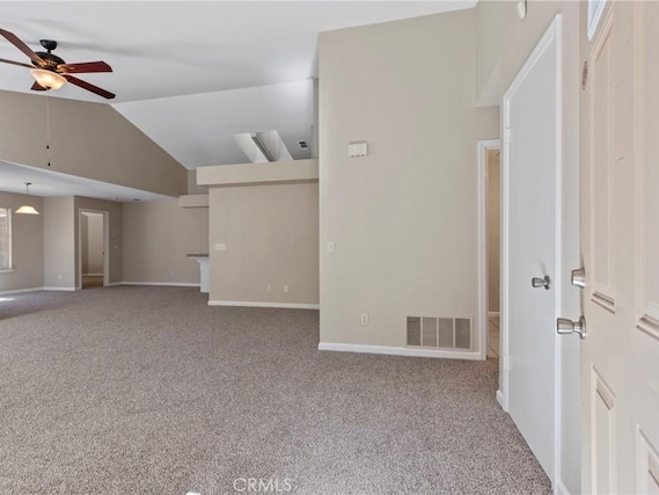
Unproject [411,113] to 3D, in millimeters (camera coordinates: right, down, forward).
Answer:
(824, -1356, 3276)

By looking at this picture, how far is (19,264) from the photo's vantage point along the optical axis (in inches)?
299

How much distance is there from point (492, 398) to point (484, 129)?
2385 mm

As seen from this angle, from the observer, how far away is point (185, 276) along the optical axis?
9.10 m

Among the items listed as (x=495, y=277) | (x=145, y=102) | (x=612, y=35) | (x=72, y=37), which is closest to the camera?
(x=612, y=35)

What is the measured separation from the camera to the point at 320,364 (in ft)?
9.97

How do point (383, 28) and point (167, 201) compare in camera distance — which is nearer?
point (383, 28)

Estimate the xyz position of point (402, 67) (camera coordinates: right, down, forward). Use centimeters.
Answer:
(74, -183, 330)

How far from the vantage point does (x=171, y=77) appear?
15.6 feet

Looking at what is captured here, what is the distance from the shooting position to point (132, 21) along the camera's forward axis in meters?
3.29

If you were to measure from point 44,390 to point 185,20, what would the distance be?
3651 mm

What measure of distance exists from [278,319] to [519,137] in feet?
13.0

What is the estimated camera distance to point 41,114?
16.7ft

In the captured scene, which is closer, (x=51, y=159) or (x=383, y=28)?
(x=383, y=28)

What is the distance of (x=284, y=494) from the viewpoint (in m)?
1.45

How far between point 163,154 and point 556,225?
918cm

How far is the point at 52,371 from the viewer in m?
2.81

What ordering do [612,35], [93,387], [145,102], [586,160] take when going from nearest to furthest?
[612,35] → [586,160] → [93,387] → [145,102]

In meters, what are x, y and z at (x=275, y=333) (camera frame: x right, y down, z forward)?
(-0.71, 1.11, 4.15)

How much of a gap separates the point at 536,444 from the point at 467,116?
108 inches

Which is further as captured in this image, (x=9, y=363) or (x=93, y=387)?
(x=9, y=363)

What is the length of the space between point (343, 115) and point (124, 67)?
3.34 m

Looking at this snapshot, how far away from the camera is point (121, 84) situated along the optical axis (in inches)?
195
